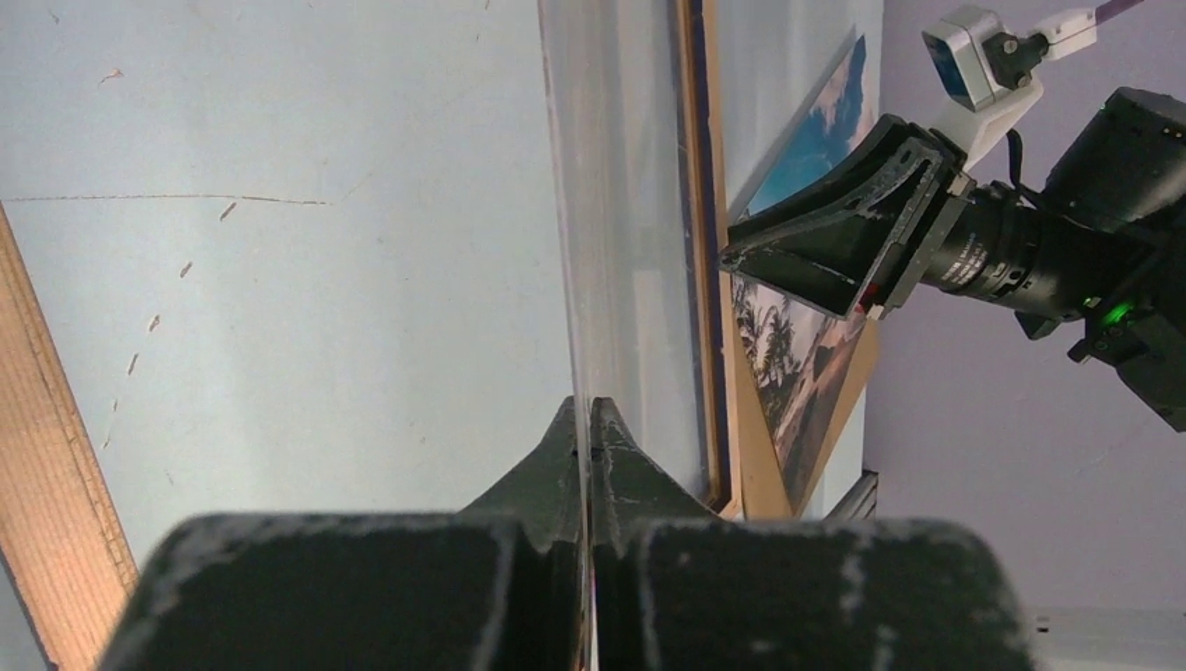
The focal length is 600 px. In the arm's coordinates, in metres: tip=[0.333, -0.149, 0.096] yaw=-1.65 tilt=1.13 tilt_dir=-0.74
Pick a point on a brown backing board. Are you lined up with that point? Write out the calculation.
Brown backing board: pixel (63, 544)
Spot straight below the gripper: (382, 380)
Error right in the image ≈ -0.085 m
Error up in the image ≈ -0.028 m
Image right, in the arm's axes = (cos(yaw), sin(yaw)) = (cos(-1.65), sin(-1.65)) = (-0.079, -0.997)
Image up, in the arm's axes = (-sin(yaw), cos(yaw)) = (0.997, -0.079)
Move = error right · image right + error up · image up = -0.085 · (-0.079, -0.997) + (-0.028) · (0.997, -0.079) = (-0.021, 0.087) m
Target = tip + move = (0.333, -0.149) + (-0.021, 0.087) = (0.312, -0.062) m
Distance to move = √((-0.021)² + 0.087²) = 0.089 m
Lined up (within 0.02 m)? 0.089 ≥ 0.02, so no
